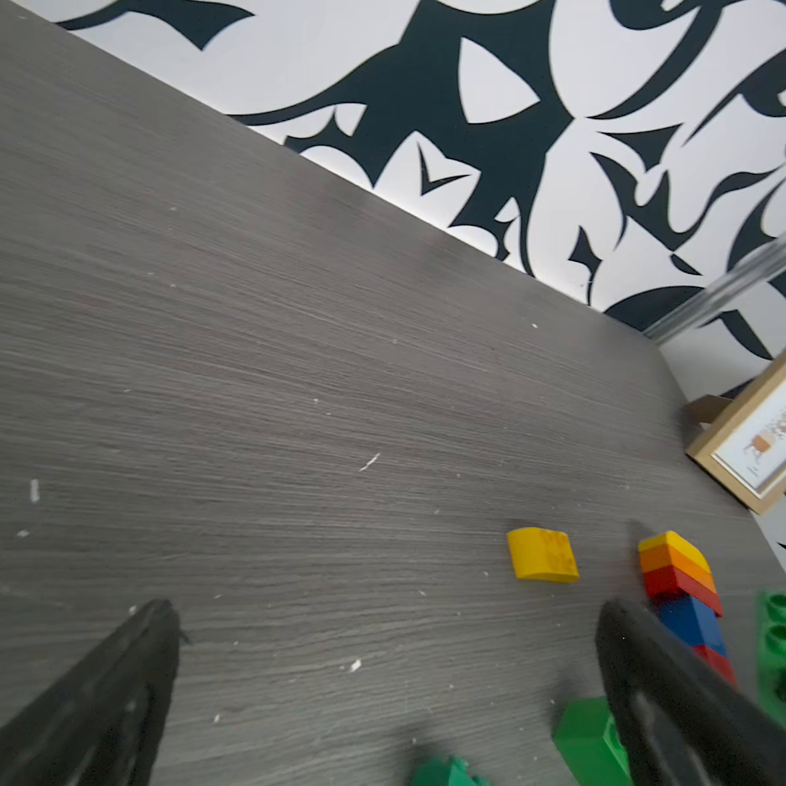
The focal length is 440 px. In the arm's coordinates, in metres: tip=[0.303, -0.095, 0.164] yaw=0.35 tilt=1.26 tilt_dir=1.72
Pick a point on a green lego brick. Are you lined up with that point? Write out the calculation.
Green lego brick: at (585, 738)
Where the gripper would land if it went straight down: (195, 714)
Error right in the image ≈ 0.222 m
Error up in the image ≈ 0.000 m
Image right, in the arm's axes = (cos(yaw), sin(yaw)) = (cos(0.35), sin(0.35)) = (0.939, 0.343)
Image up, in the arm's axes = (-sin(yaw), cos(yaw)) = (-0.343, 0.939)
Move = error right * image right + error up * image up = 0.222 * (0.939, 0.343) + 0.000 * (-0.343, 0.939) = (0.208, 0.076) m
Goal = tip + move = (0.303, -0.095) + (0.208, 0.076) = (0.511, -0.019) m
Length of the move = sqrt(0.208^2 + 0.076^2) = 0.221 m
Lined up (within 0.02 m)? 0.221 >= 0.02, so no
